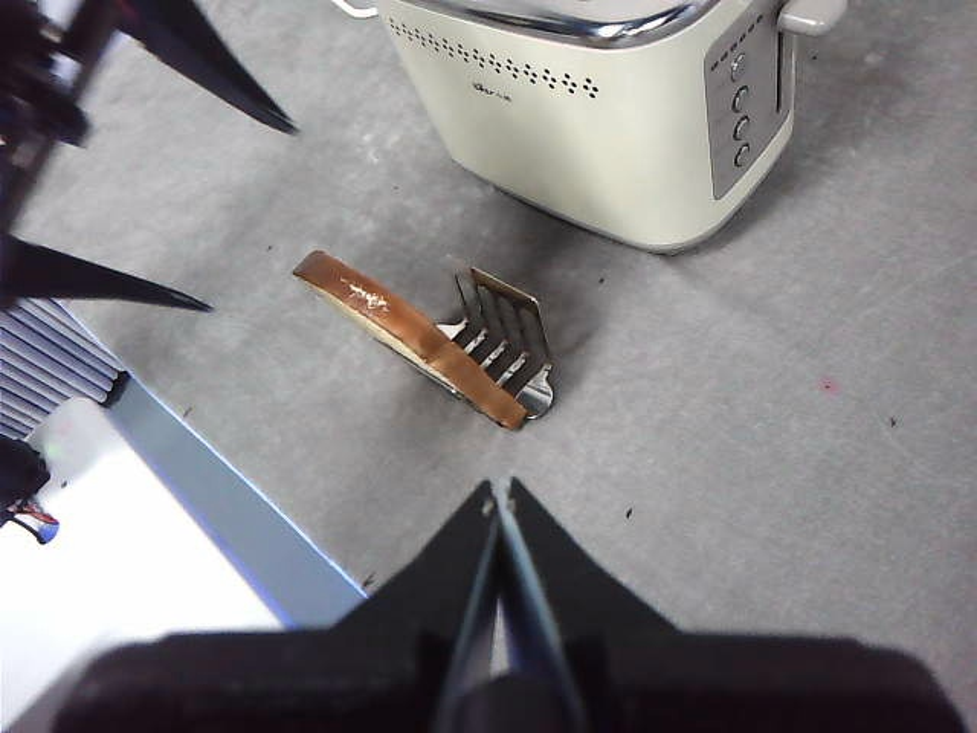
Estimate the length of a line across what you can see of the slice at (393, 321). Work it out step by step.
Real size ≈ 16.0 cm
Edges: (306, 256), (524, 419)
Size in the image = sqrt((524 - 306)^2 + (419 - 256)^2) = 272 px
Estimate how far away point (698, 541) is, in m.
0.37
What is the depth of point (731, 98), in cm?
36.9
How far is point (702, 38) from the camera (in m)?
0.33
